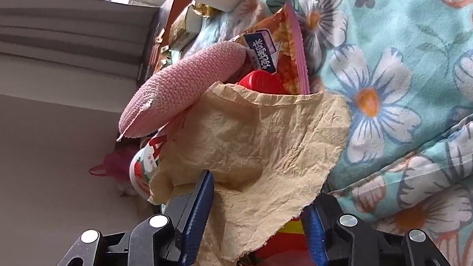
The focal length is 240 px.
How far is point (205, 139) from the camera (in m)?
0.14
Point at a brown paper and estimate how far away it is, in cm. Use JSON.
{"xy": [259, 143], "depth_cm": 12.0}
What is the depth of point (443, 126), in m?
0.08
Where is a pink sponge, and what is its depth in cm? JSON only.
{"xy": [178, 93], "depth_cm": 13.8}
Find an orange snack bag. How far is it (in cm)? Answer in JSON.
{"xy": [286, 47], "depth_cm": 16.5}
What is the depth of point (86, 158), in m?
1.26
